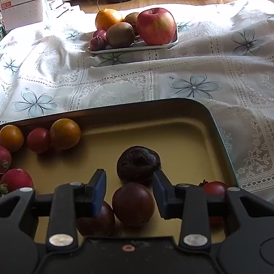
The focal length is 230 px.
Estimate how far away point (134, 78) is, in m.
0.40
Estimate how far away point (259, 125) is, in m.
0.22
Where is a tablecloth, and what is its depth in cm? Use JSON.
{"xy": [246, 76], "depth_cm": 33.4}
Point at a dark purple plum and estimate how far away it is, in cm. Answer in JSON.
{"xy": [133, 204], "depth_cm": 17.9}
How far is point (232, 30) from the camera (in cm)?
42.6
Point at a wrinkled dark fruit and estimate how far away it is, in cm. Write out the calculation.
Pixel: (139, 164)
Opposite edges: (117, 162), (161, 168)
Size in pixels = sqrt((161 - 117)^2 + (168 - 162)^2) = 44 px
Actual size: about 4.4 cm
Depth = focal length * actual size / size in pixels = 230 * 4.4 / 44 = 23.0 cm
